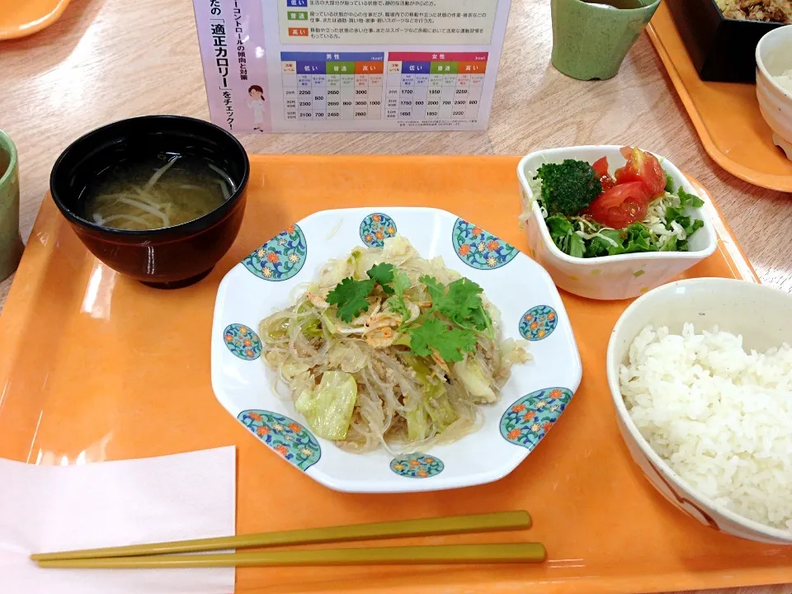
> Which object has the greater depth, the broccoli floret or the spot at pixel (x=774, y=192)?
The spot at pixel (x=774, y=192) is the farther one.
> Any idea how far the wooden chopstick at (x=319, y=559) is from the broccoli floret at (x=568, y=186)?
Somewhere around 24.9 cm.
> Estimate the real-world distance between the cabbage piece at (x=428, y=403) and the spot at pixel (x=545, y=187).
The distance is about 14.8 cm.
